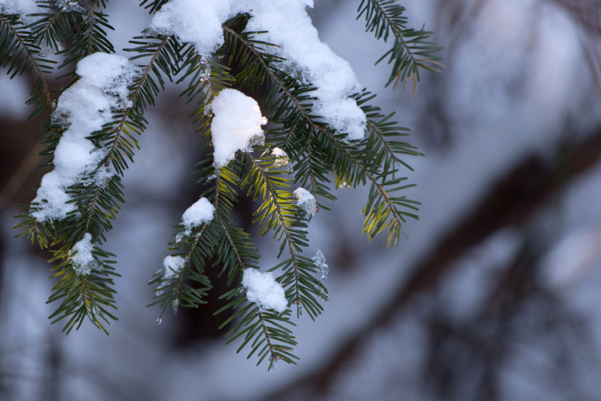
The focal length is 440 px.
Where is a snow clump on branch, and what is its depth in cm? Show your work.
Location: (80, 125)
Edge pixels: (45, 221), (114, 54)
Apparent size = √((114 - 45)² + (221 - 54)²) = 181 px
Real size ≈ 12.0 cm
Depth = focal length × real size / apparent size = 440 × 12.0 / 181 = 29.2 cm
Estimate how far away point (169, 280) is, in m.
0.291
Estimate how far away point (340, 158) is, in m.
0.340
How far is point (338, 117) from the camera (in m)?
0.323
